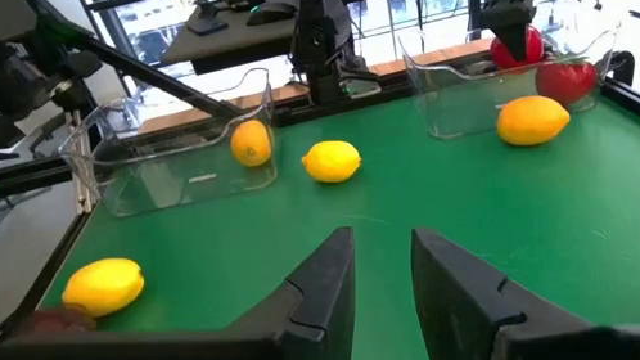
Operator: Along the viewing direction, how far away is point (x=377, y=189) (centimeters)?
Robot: Roughly 48.8 centimeters.
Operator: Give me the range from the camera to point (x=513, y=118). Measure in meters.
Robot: 0.468 meters.
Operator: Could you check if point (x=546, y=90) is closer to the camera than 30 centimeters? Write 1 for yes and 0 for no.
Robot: 0
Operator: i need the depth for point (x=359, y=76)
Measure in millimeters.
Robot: Somewhere near 702 millimeters.
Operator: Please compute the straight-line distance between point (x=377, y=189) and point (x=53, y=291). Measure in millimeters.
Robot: roughly 369 millimeters
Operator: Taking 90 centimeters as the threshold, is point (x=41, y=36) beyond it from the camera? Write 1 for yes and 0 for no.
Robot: 0
